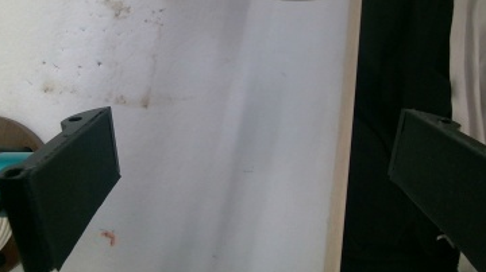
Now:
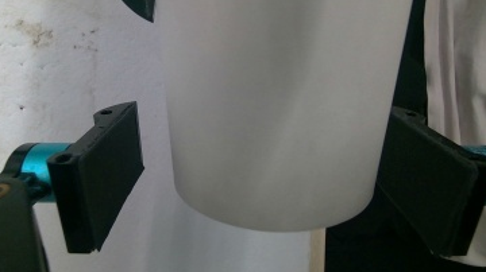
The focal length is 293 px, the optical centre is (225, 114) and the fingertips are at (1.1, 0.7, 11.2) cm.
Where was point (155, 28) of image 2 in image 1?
[211, 12]
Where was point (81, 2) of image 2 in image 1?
out of view
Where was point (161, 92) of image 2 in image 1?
[210, 62]
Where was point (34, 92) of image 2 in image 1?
[110, 52]
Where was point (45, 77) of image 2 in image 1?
[120, 41]
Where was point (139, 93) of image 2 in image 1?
[192, 61]
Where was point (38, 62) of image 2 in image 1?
[116, 30]
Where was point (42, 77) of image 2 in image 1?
[118, 41]
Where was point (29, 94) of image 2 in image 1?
[106, 54]
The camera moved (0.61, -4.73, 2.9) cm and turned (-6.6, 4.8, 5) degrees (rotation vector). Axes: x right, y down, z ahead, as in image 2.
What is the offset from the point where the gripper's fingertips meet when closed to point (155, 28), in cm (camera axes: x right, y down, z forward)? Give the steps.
Same point in image 1: (211, 12)
Lens distortion: small
With the camera's turn undone = (211, 12) rotated by (6.6, -4.8, -5) degrees = (174, -26)
Parallax in y = -26 − 28 = -54 px
Pixels from centre = -26 − 114 = -140 px
Depth = (focal length × move down − pixels from centre × move ahead) / parallax = (293 × (-4.73) − (-140) × 2.9) / (-54) = (-1385.89 − (-406)) / (-54) = -979.89 / (-54) = 18.1 cm
Right of the camera = (x − centre x) × depth / focal length = (155 − 225) × 18.1 / 293 = -4.3 cm
Down from the camera = (y − centre y) × depth / focal length = (28 − 114) × 18.1 / 293 = -5.3 cm
From the fingertips = (right, down, depth) − fingertips = (-4.3, -5.3, 18.1) − (1.1, 0.7, 11.2) = (-5.4, -6.0, 6.9) cm
Between the fingers? no
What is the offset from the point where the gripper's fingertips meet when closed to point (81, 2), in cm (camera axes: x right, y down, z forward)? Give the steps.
Same point in image 1: out of view, so can't triangulate
Depth ≈ 17.5 cm
Right of the camera = (x − centre x) × depth / focal length = (81 − 225) × 17.5 / 293 = -8.6 cm
Down from the camera = (y − centre y) × depth / focal length = (2 − 114) × 17.5 / 293 = -6.7 cm
From the fingertips = (right, down, depth) − fingertips = (-8.6, -6.7, 17.5) − (1.1, 0.7, 11.2) = (-9.7, -7.4, 6.3) cm
Between the fingers? no
